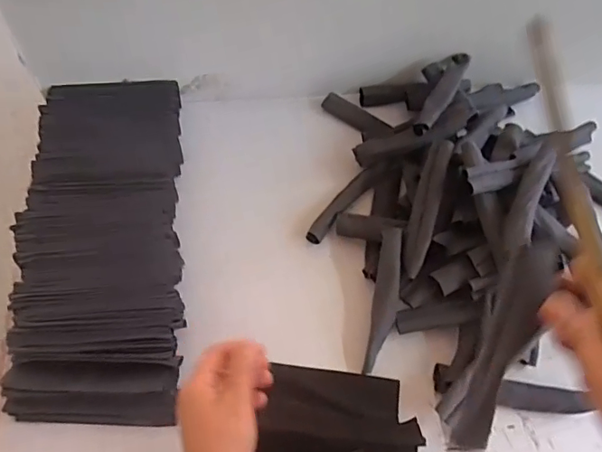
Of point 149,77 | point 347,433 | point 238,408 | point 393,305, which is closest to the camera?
point 238,408

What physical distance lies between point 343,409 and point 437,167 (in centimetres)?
33.3

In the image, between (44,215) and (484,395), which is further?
(44,215)

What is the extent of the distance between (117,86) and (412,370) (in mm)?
606

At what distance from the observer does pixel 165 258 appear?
25.97 inches

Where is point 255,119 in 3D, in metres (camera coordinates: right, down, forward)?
(-0.077, -0.179, 0.864)

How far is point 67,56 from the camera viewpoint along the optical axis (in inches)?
29.06

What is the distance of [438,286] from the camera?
2.151ft

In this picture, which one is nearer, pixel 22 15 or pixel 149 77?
pixel 22 15

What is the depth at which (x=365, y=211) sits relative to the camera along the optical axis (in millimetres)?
762

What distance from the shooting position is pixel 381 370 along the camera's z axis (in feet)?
2.110

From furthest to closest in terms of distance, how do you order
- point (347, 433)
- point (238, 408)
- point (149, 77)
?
point (149, 77), point (347, 433), point (238, 408)

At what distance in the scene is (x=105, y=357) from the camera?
2.004 ft

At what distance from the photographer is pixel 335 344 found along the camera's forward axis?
2.182 feet

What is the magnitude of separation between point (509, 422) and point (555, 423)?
57 mm

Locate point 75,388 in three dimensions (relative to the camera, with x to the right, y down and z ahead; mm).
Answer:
(-266, 191, 605)

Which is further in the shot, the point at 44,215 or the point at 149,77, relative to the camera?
the point at 149,77

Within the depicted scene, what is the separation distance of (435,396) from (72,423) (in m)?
0.435

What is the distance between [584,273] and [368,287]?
0.340m

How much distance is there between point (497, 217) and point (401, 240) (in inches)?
4.83

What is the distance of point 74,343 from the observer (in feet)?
2.002

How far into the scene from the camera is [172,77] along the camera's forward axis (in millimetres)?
807

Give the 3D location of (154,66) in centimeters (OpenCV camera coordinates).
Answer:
(-22.7, -24.6, 79.2)
